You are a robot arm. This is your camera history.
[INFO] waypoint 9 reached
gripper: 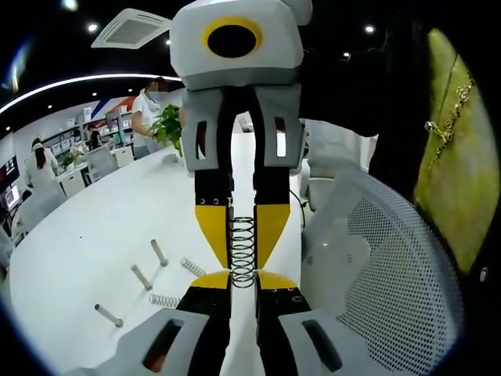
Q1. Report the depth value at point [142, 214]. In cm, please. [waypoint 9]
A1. Looks like 41.7 cm.

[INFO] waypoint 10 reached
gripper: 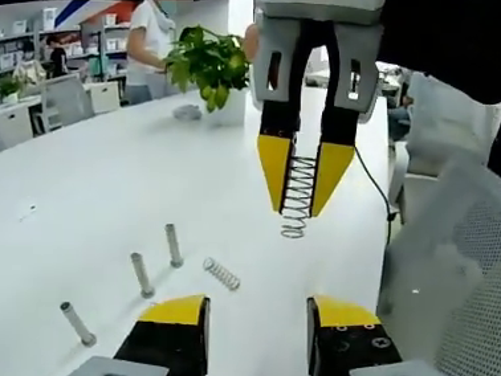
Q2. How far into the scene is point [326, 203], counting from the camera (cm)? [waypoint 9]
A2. Roughly 27.7 cm from the viewpoint.

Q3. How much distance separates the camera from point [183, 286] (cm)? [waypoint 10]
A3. About 30.6 cm.

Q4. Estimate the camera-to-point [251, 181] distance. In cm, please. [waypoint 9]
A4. Maybe 58.5 cm.

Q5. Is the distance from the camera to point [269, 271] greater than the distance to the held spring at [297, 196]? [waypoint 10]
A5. yes

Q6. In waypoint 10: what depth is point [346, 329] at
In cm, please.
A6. Around 8.6 cm.

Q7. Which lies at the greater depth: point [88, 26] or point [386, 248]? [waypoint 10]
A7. The farther one is point [88, 26].

